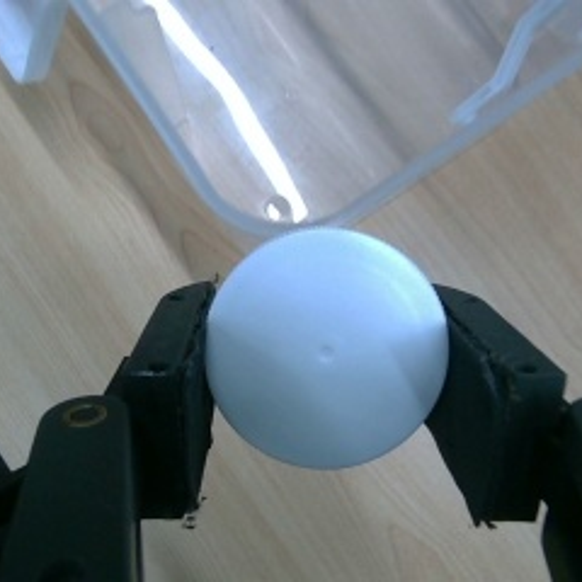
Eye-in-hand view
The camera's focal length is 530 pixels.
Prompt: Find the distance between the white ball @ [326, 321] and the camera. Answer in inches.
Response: 3.3 in

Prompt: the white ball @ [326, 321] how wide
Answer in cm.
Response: 4.0 cm

